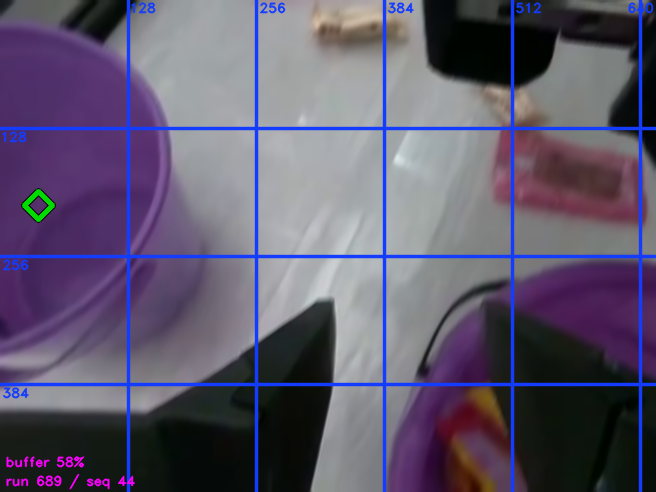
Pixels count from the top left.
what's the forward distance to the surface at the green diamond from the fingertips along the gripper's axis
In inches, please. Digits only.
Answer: 6.2
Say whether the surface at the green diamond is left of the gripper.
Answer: Yes.
